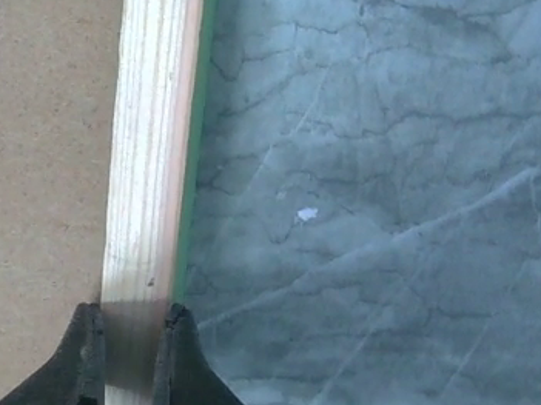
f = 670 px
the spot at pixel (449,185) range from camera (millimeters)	148
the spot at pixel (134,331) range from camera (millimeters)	121
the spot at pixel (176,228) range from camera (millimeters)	137
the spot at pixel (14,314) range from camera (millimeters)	157
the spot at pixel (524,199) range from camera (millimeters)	148
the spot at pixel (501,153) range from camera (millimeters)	146
